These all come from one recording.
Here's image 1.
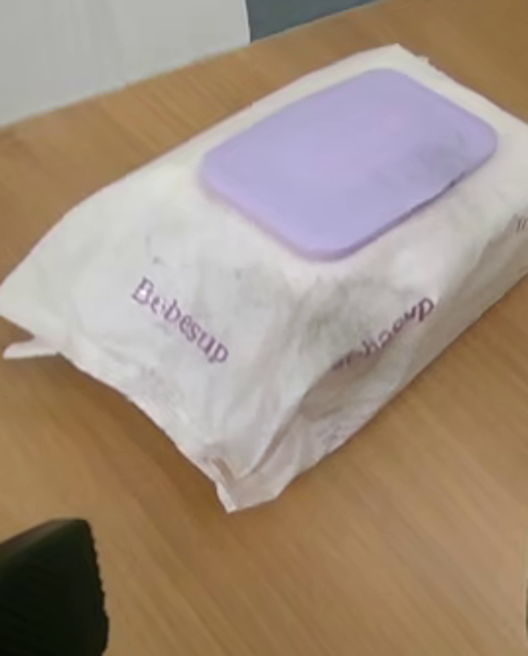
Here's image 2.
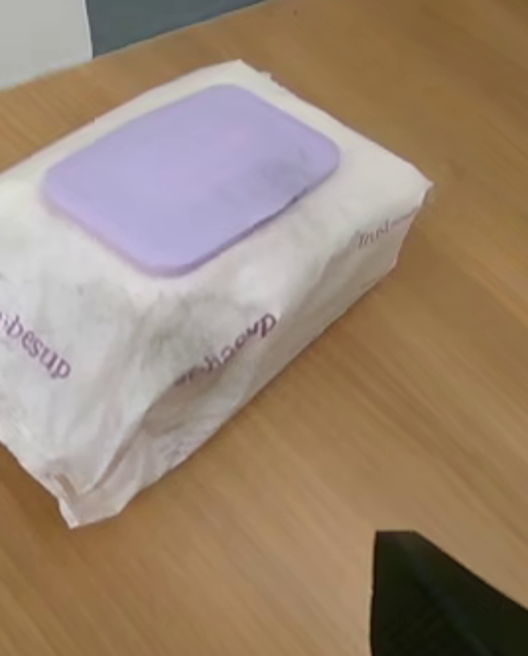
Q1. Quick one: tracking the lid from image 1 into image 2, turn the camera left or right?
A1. Left

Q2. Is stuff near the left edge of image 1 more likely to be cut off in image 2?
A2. Yes

